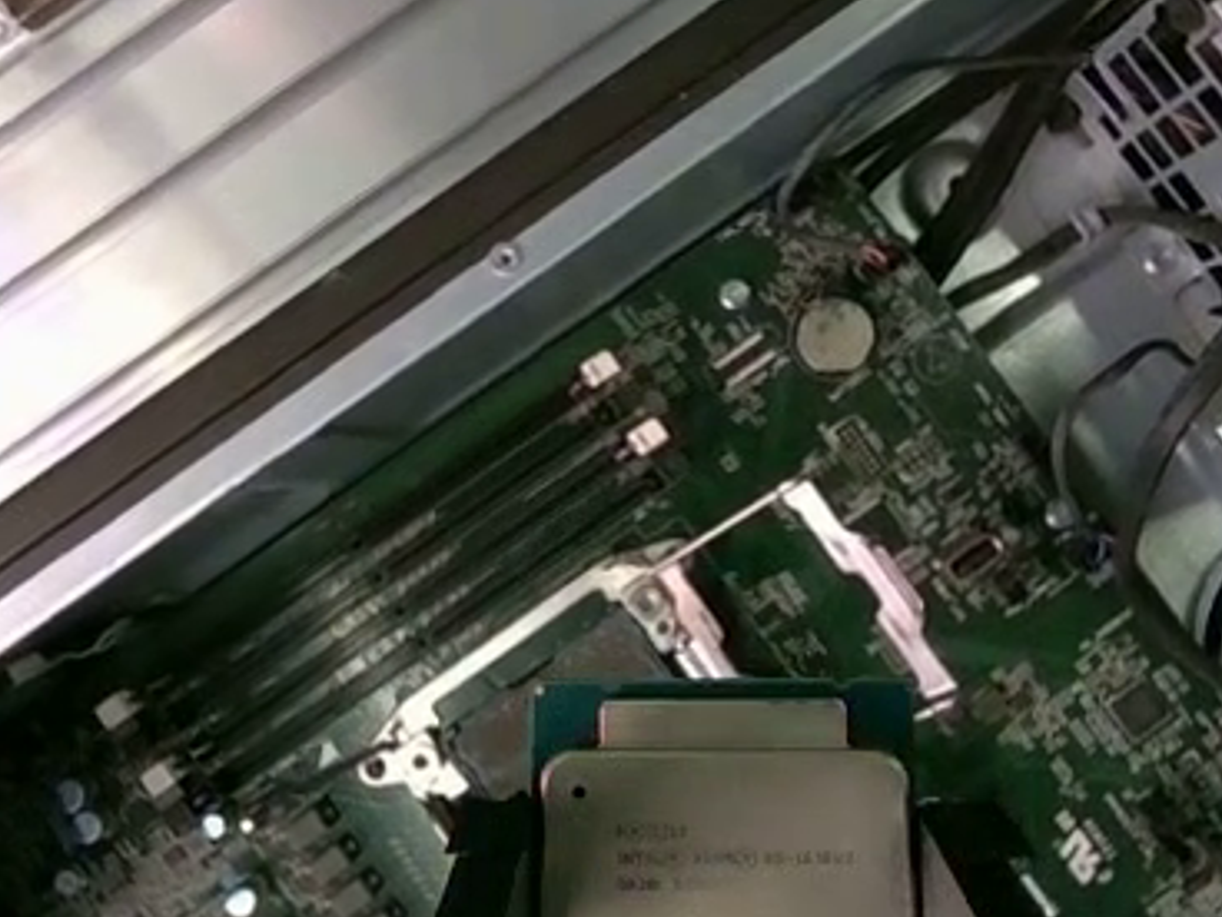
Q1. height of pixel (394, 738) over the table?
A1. About 2.1 cm.

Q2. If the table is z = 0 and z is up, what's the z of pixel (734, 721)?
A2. About 19.9 cm.

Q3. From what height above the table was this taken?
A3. About 36.1 cm.

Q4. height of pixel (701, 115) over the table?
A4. About 16.6 cm.

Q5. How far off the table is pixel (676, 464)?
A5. About 1.9 cm.

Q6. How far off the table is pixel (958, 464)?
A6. About 1.6 cm.

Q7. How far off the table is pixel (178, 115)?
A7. About 0.0 cm.

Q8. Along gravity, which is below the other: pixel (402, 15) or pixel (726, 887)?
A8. Pixel (402, 15).

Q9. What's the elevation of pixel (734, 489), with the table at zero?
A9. About 1.7 cm.

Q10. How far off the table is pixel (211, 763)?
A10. About 2.2 cm.

